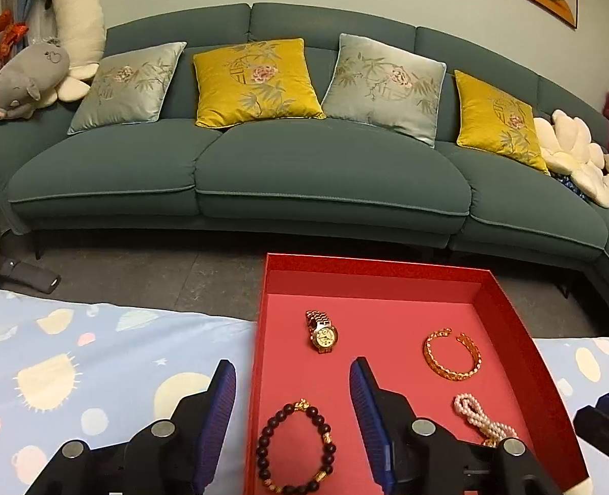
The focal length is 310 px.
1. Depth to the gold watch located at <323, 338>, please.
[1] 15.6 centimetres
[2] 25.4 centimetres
2
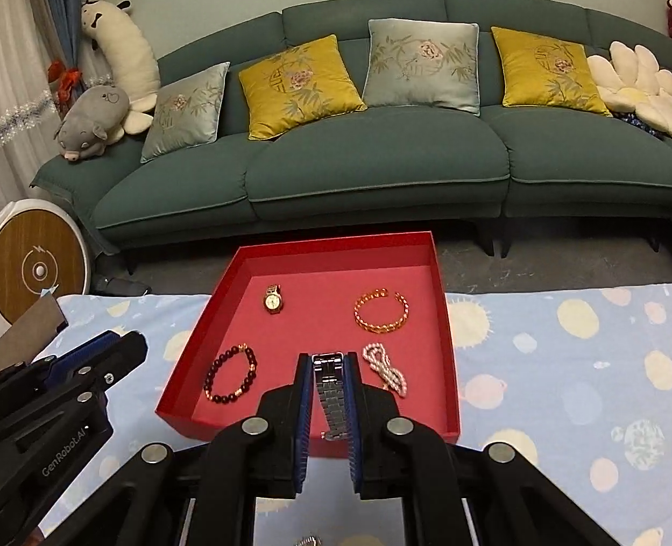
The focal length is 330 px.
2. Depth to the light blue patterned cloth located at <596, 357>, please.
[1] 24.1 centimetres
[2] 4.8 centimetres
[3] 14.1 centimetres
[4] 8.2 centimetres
1
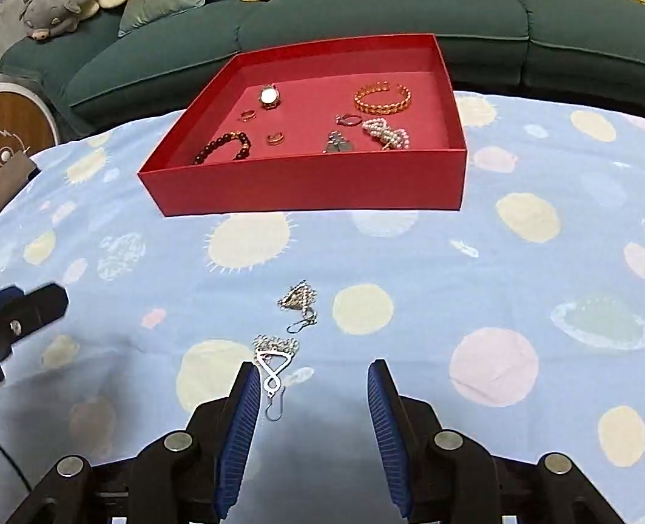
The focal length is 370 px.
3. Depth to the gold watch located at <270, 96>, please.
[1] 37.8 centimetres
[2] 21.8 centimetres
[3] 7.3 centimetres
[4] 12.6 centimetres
1
